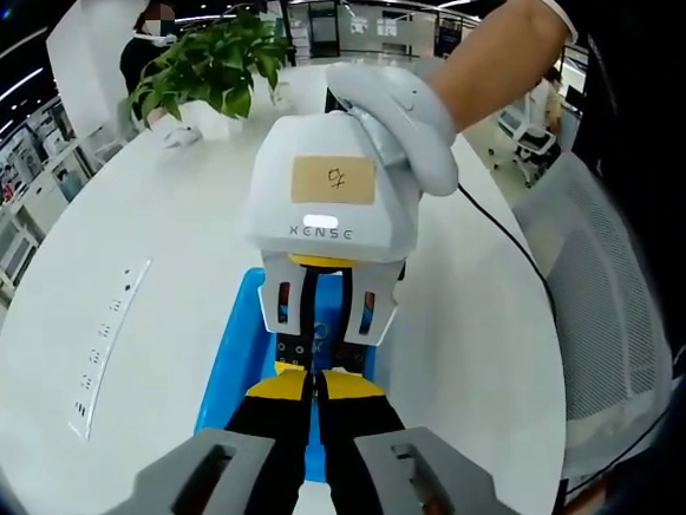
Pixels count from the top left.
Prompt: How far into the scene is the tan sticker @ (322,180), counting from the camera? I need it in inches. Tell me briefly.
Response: Measured from the camera, the tan sticker @ (322,180) is 2.9in away.

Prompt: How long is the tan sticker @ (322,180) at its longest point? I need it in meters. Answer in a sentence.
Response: A ruler laid along the tan sticker @ (322,180) would read about 0.025m.

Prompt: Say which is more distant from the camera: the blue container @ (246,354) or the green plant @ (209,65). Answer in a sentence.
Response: Measured from the camera, the farther of the blue container @ (246,354) and the green plant @ (209,65) is the green plant.

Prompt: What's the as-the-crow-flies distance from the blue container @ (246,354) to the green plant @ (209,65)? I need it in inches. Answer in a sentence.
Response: The segment joining the blue container @ (246,354) and the green plant @ (209,65) has a length of 20.4in.

